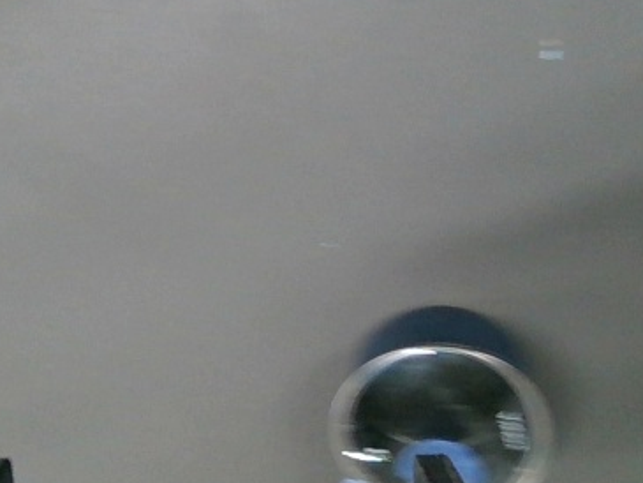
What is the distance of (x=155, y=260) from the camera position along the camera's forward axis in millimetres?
653

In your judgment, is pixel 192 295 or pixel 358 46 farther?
pixel 192 295

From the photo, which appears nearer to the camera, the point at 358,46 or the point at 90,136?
the point at 358,46

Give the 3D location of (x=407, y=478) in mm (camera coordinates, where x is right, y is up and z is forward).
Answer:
(68, -188, 549)

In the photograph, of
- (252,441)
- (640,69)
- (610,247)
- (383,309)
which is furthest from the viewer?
(252,441)

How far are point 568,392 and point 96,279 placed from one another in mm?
461

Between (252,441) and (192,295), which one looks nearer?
(192,295)

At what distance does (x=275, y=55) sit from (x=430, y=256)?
0.22 m

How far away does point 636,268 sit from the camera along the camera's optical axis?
1.948 feet

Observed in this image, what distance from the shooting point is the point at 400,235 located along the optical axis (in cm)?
61.1

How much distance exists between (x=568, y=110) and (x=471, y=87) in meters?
0.08

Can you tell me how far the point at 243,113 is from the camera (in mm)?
592

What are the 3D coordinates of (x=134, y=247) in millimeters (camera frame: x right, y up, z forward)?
(-182, -6, 652)

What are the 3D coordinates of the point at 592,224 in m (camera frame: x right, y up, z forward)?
(0.223, 0.014, 0.586)

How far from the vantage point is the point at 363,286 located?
63.3 centimetres

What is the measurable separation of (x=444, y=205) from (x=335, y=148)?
10.5 cm

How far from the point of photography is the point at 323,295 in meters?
0.64

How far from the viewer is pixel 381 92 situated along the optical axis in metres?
0.57

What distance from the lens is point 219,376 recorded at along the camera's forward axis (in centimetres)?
68.8

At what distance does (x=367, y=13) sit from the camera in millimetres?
551

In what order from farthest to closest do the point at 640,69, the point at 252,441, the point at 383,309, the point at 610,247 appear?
the point at 252,441
the point at 383,309
the point at 610,247
the point at 640,69

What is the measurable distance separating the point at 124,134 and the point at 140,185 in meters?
0.05

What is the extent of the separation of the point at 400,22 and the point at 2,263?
18.03 inches
